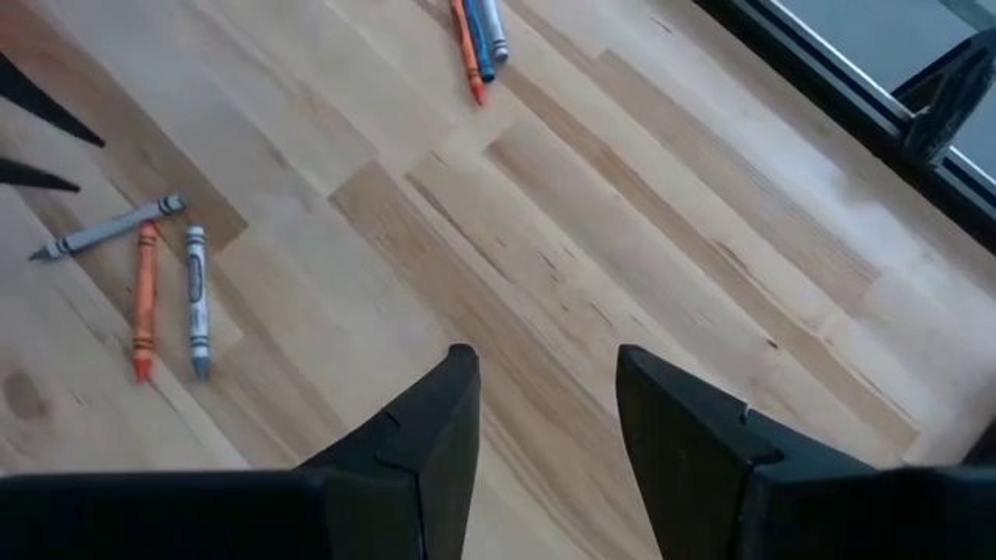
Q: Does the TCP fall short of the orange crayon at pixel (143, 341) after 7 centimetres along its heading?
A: yes
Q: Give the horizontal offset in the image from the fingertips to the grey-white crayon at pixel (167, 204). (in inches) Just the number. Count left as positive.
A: +8.5
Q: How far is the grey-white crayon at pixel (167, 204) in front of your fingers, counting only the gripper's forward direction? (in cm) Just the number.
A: 19.9
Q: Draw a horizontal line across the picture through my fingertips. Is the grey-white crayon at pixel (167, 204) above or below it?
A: above
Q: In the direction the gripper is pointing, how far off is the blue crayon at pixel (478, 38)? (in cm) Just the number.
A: 26.8
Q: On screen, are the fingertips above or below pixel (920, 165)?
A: below
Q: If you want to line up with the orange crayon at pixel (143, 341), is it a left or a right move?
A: left
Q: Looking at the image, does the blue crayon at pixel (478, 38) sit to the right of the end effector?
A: no
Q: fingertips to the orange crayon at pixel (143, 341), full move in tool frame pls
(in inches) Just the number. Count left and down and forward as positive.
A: (+8.6, +3.0, +6.1)
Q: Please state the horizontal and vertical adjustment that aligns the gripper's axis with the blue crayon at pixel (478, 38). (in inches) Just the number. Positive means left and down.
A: (+1.2, -3.5)
